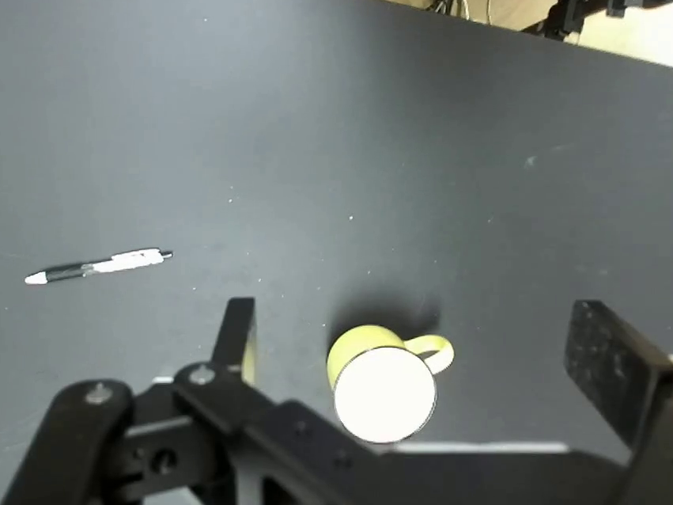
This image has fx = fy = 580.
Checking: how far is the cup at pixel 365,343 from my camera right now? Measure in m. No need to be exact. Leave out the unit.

0.55

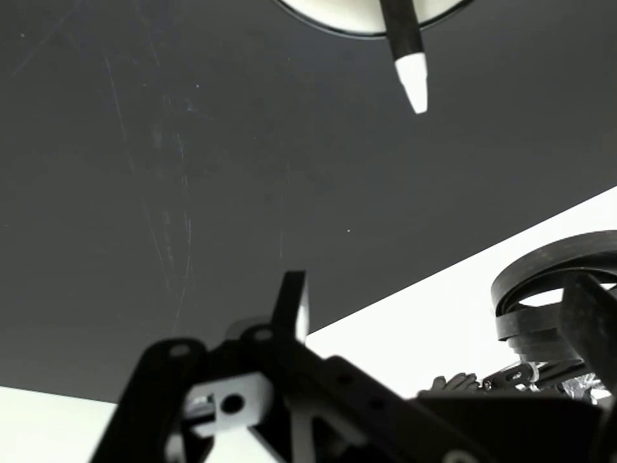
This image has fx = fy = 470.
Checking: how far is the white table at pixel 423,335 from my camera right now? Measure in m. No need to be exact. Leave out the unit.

0.64

